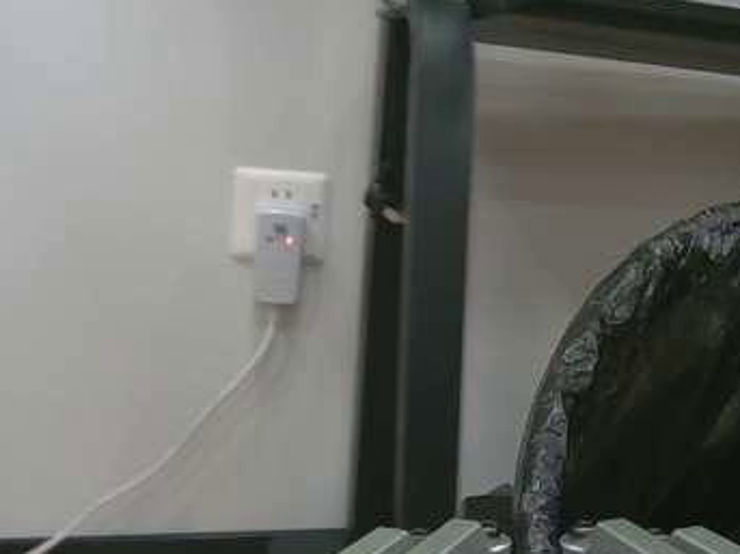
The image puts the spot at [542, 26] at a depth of 58.6 cm.
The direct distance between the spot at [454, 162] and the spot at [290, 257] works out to 28.3 cm.
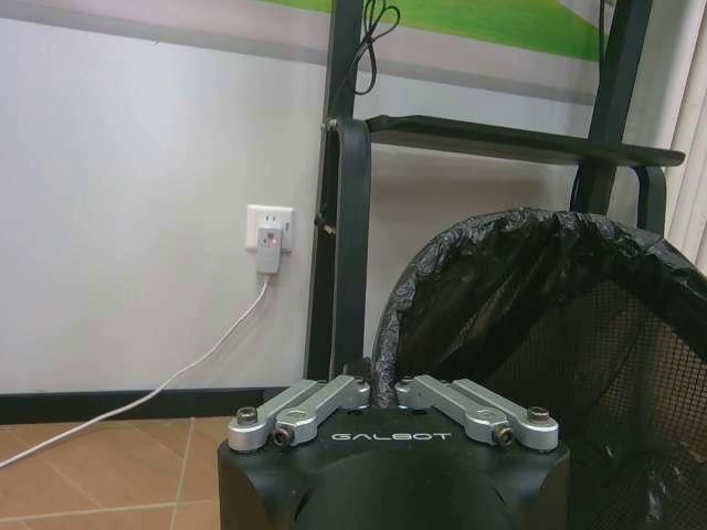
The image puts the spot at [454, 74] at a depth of 84.0 cm.
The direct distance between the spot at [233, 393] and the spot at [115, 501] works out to 28.3 cm.
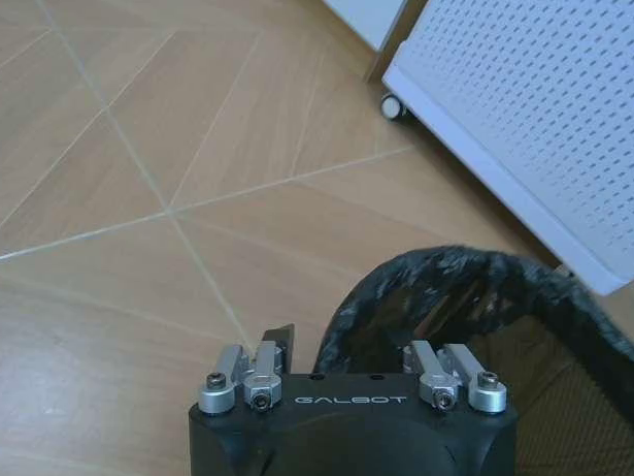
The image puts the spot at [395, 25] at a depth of 80.9 cm.
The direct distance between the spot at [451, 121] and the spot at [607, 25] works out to 25.8 cm.
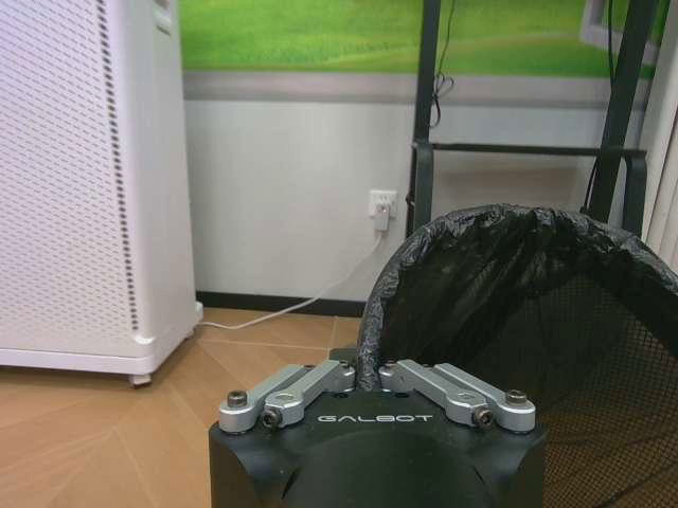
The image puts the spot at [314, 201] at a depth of 135.6 cm.
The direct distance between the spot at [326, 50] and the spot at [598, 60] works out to 77.5 cm.
